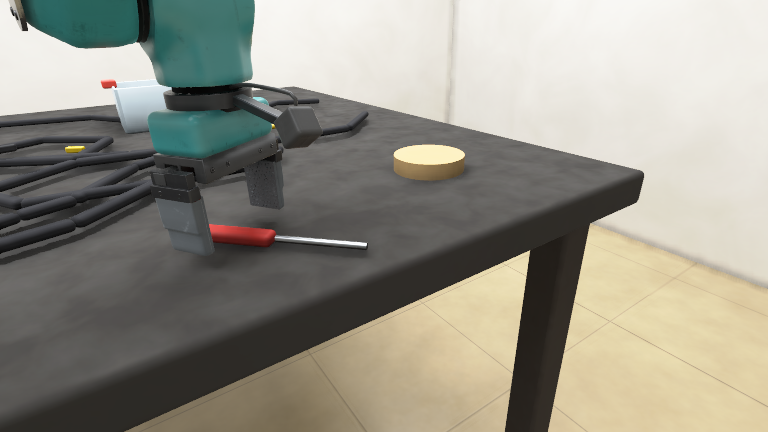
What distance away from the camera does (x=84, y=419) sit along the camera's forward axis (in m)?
0.250

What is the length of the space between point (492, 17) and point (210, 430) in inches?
89.82

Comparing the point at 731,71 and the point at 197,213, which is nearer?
the point at 197,213

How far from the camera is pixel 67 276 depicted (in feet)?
1.163

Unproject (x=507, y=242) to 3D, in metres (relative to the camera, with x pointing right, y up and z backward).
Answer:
(0.130, -0.028, -0.437)

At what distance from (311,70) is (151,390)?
2.058 m

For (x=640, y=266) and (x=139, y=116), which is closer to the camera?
(x=139, y=116)

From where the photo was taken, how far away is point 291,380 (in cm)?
120.3

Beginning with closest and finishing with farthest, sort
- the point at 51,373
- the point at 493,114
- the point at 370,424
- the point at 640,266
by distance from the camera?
the point at 51,373 → the point at 370,424 → the point at 640,266 → the point at 493,114

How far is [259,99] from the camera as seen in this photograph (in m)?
0.376

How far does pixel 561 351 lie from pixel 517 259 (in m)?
1.119

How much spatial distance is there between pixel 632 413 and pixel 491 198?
3.102 feet

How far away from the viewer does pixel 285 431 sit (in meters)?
1.051

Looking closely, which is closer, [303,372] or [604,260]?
[303,372]

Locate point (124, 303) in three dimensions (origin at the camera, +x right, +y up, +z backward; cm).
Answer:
(-19.8, -6.7, -31.7)

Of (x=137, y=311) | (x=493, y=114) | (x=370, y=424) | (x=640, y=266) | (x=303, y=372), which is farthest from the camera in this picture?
(x=493, y=114)

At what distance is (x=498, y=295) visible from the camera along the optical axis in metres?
1.555

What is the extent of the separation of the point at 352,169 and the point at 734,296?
165.0cm

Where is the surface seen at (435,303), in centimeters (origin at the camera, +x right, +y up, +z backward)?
(18.9, -32.0, -151.9)

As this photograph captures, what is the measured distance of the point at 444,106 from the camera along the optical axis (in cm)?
270.2

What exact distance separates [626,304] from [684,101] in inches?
32.89

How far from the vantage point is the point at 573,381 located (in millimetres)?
1175

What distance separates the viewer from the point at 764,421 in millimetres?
1045
